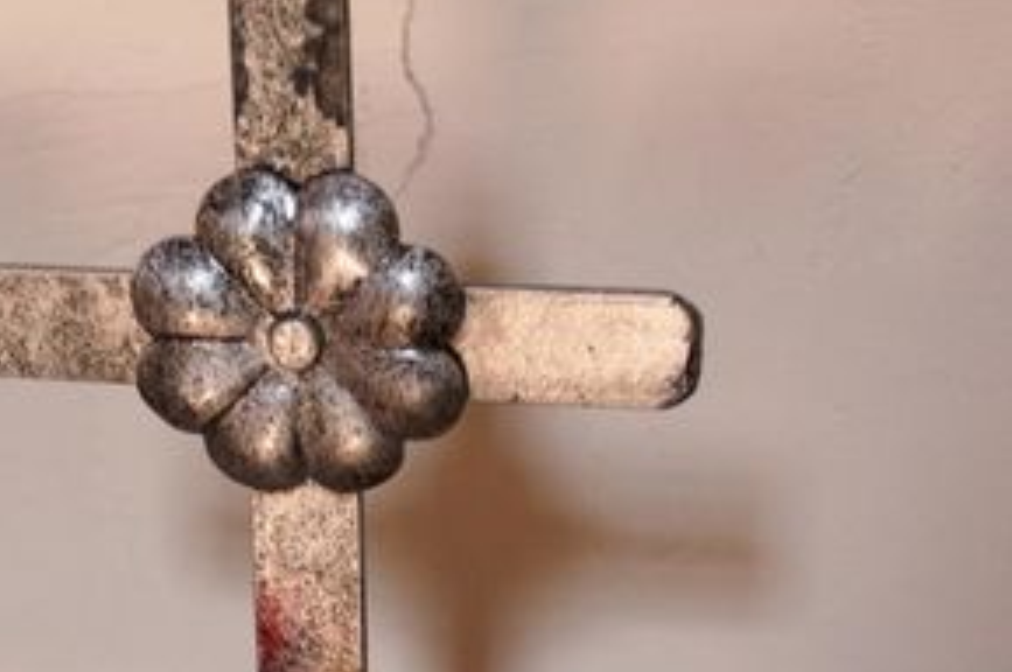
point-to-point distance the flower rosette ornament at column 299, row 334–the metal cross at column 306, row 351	0.3 centimetres
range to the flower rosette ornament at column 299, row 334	69.0 centimetres
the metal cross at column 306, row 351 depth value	69.1 centimetres
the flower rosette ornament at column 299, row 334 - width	5.4 centimetres
